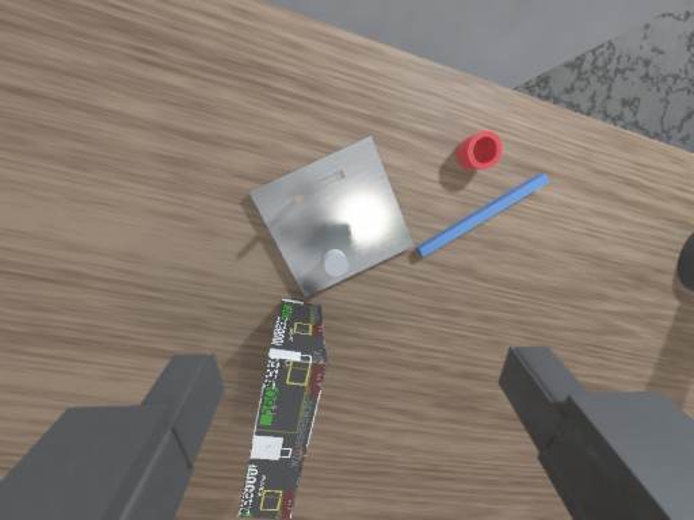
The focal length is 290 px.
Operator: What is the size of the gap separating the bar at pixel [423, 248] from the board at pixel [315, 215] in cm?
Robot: 0.5 centimetres
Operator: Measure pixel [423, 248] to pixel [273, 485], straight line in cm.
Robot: 22.5 centimetres
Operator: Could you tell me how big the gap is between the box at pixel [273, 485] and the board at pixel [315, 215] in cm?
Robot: 0.8 centimetres
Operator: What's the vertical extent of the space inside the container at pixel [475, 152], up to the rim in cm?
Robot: 1.6 centimetres
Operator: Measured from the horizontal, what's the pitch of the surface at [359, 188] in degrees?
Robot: 0 degrees
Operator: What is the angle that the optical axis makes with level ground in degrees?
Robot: 75 degrees
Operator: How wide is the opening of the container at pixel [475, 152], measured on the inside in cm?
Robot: 2.2 centimetres
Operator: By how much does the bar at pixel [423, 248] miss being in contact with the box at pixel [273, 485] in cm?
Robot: 11.0 centimetres
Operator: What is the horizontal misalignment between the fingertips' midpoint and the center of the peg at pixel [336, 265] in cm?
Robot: 1.1 centimetres
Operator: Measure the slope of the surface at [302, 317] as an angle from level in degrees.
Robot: 90 degrees
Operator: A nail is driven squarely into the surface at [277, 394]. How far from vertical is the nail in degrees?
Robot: 0 degrees
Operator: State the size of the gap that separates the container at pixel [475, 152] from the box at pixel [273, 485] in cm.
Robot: 18.8 centimetres
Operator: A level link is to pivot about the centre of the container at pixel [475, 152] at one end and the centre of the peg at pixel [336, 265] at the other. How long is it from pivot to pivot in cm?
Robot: 16.3 centimetres
